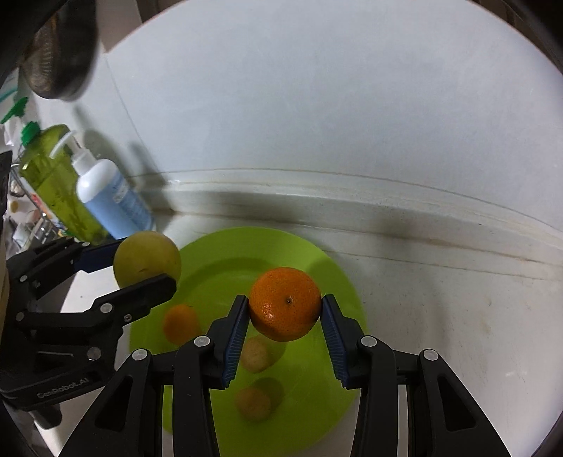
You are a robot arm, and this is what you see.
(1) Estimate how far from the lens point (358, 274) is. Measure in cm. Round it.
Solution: About 20 cm
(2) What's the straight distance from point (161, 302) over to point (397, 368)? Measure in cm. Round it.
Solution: About 13 cm
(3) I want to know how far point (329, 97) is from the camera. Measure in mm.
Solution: About 135 mm
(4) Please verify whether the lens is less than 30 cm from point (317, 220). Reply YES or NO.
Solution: YES
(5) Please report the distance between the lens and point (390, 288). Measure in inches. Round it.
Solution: About 7 in
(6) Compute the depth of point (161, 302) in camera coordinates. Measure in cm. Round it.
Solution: About 11 cm
